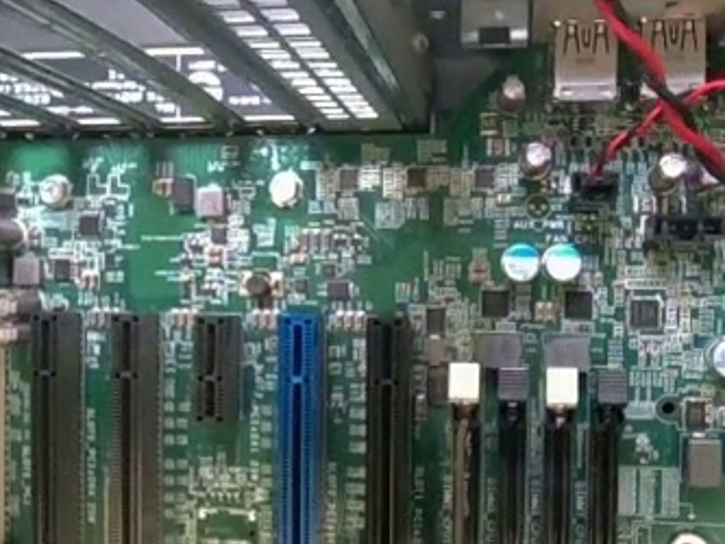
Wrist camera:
Prompt: Assess if the surface at column 473, row 11 is at a larger distance from the camera than the surface at column 194, row 375. (yes/no)
Response: no

Prompt: please estimate depth for the surface at column 340, row 29
Answer in meters. Reply in plain English.
Response: 0.13 m from the camera.

Prompt: What's the camera-distance offset of the surface at column 342, row 262 beyond the surface at column 369, row 62? Answer in meters. Reply in plain English.
Response: 0.06 m more distance.

Prompt: the depth at the surface at column 397, row 410? Answer in meters. Reply in plain English.
Response: Around 0.19 m.

Prompt: Is the surface at column 292, row 240 nearer than 0.5 m to the camera or not? (yes/no)
Response: yes

Prompt: Based on this photo, what's the distance between the surface at column 342, row 262 and the surface at column 194, row 375? Answer in meters. Reply in plain English.
Response: The distance is about 0.04 m.

Prompt: what is distance between the surface at column 369, row 62 and the surface at column 473, row 11
Answer in meters. Reply in plain English.
Response: approx 0.04 m

